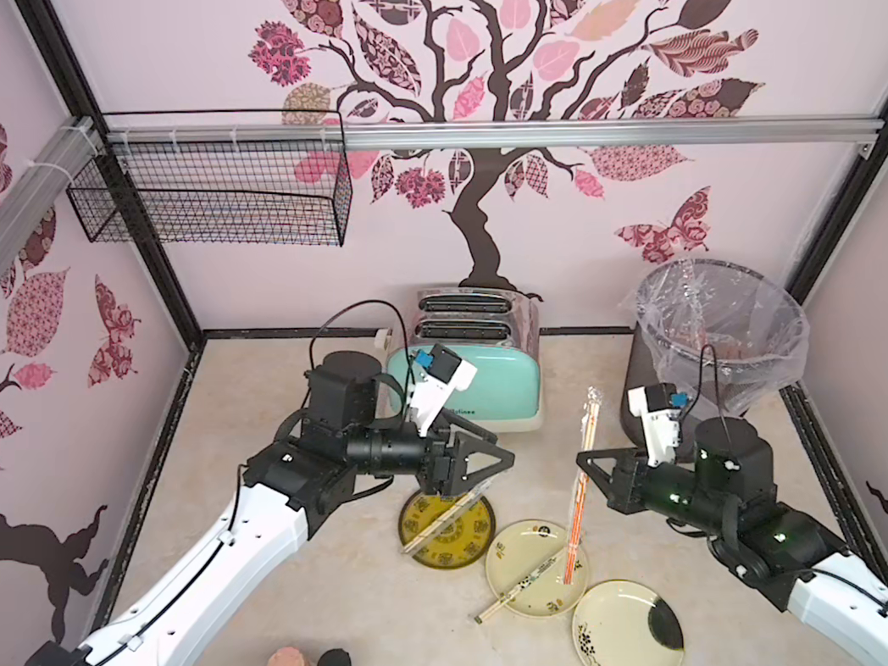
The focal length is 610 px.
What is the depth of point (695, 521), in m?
0.640
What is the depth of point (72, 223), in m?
0.852
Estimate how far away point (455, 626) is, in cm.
86.9
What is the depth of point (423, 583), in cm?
91.0
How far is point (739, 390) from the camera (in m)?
0.883
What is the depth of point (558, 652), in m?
0.851
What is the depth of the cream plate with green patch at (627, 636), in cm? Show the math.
Real span: about 15.4 cm
Opposite edges: (570, 636), (684, 636)
Span in the image = 684 - 570 = 114 px
Distance from the camera = focal length * real span / span in the image = 610 * 15.4 / 114 = 82.4 cm
